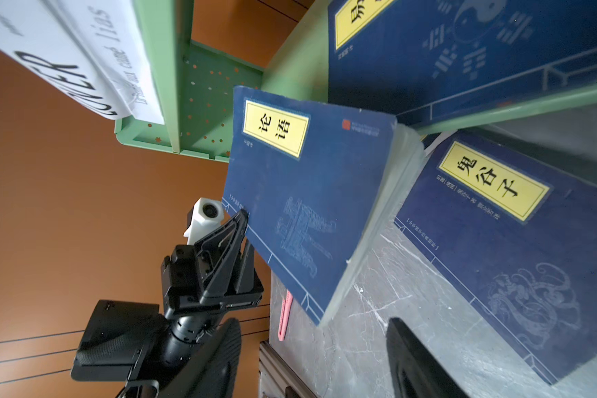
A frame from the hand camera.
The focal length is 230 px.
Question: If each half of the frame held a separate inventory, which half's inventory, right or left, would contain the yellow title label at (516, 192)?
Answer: right

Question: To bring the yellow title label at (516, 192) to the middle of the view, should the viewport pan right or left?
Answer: right

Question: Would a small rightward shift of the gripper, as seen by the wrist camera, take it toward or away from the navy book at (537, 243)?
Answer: toward

